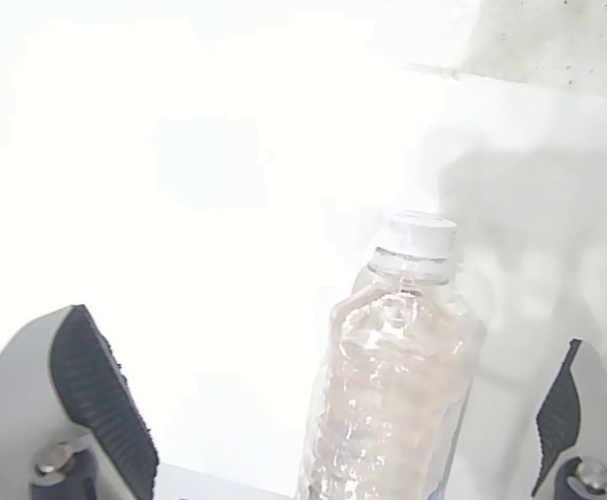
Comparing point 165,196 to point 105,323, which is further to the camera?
point 105,323

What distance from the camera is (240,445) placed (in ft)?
0.85

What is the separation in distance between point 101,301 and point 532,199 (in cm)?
22.8

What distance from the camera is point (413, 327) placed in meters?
0.18

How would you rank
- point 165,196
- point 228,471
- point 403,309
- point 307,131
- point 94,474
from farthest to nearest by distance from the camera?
1. point 228,471
2. point 165,196
3. point 307,131
4. point 403,309
5. point 94,474

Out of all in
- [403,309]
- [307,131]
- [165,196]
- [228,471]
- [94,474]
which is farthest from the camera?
[228,471]

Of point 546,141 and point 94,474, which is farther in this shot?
point 546,141

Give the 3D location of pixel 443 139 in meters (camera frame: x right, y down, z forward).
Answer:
(0.057, -0.045, 0.194)

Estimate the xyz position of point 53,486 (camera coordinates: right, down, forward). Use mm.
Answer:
(-42, 39, 73)

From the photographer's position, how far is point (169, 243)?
245 mm

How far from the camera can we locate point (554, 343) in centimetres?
19.5

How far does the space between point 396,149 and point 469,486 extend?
0.568 feet

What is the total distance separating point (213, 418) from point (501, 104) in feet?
0.71

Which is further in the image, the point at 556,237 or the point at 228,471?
the point at 228,471

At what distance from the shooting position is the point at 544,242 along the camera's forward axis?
0.621 feet

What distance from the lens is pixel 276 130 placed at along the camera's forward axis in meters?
0.21

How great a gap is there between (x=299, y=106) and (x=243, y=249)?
0.07 m

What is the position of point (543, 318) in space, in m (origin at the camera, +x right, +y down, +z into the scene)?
(0.106, 0.029, 0.195)

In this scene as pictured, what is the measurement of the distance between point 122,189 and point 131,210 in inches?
0.45

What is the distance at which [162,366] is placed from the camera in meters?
0.26

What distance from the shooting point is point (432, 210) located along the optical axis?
20.1cm

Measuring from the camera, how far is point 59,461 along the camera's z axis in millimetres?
78

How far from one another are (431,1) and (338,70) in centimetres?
4.3
